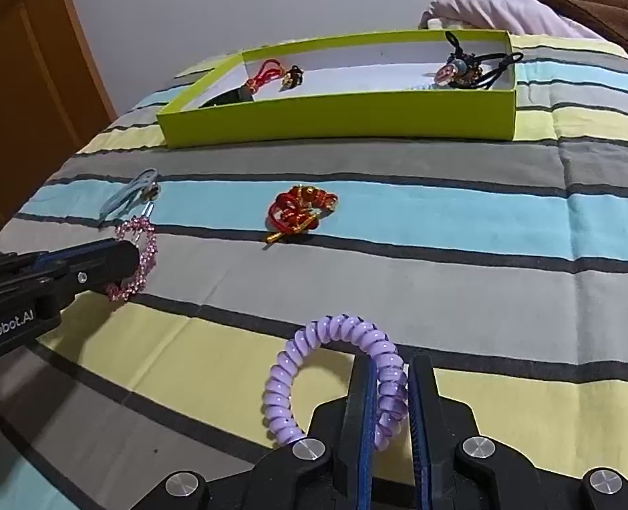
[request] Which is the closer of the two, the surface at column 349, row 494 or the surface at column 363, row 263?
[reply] surface at column 349, row 494
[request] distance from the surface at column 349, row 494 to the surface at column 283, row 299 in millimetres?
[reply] 121
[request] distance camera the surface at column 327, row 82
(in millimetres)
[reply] 355
